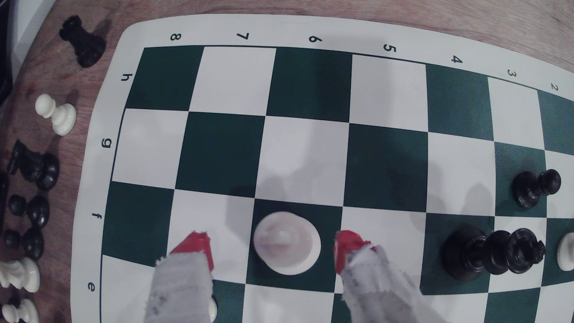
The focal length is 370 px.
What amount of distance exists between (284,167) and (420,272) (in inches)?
2.92

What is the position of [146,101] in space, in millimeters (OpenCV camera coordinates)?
(-77, -34, 166)

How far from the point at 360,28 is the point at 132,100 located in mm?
121

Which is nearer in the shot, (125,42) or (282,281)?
(282,281)

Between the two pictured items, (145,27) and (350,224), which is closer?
(350,224)

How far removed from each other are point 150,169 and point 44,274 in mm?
95

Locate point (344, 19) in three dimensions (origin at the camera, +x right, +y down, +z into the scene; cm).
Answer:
(2.2, -7.7, 17.5)

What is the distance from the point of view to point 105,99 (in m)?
0.167

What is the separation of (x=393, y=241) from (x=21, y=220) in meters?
0.207

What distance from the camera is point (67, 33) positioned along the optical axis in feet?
0.475

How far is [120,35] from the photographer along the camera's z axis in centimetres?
17.9

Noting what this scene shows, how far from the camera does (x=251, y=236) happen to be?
0.150m

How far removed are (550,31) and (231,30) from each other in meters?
0.210

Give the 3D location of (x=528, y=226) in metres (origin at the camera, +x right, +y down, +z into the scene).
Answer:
(0.112, 0.028, 0.148)

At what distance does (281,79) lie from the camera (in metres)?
0.167

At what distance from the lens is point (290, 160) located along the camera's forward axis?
0.158m

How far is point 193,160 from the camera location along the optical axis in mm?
158

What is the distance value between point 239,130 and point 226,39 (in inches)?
2.00

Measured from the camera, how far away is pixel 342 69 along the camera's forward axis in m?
0.168

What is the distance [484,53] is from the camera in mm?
170

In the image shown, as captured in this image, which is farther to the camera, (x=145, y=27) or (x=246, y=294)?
(x=145, y=27)
